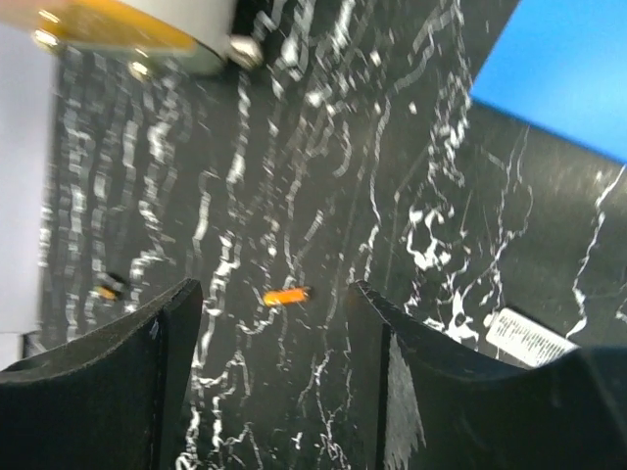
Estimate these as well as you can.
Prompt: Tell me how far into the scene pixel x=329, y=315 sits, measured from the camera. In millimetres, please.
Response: 338 millimetres.

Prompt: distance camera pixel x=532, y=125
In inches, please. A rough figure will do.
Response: 10 inches.

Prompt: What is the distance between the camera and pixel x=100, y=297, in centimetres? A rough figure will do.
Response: 53 centimetres.

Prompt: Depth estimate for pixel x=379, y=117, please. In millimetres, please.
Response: 308 millimetres.

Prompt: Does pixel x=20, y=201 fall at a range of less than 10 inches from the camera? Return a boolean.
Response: False

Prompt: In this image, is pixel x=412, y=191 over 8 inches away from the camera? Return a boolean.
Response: True

